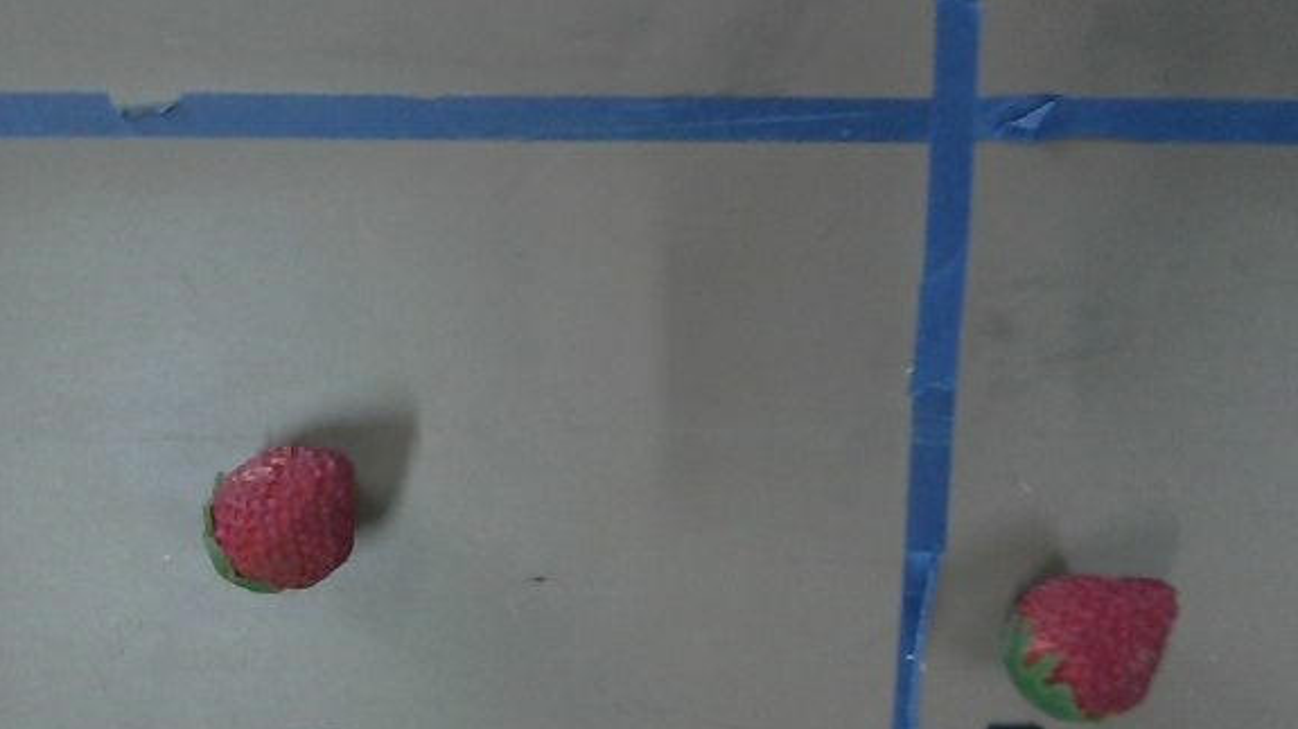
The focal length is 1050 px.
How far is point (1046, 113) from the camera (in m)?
0.235
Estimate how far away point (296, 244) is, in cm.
24.1
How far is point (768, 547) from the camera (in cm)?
25.2
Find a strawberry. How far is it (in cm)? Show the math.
Pixel: (1084, 639)
Edges: (1091, 576), (1091, 718)
Span in pixels = 718 − 576 = 142 px
Real span ≈ 3.1 cm
Distance from the camera = focal length × real span ÷ span in pixels = 1050 × 3.1 ÷ 142 = 22.9 cm
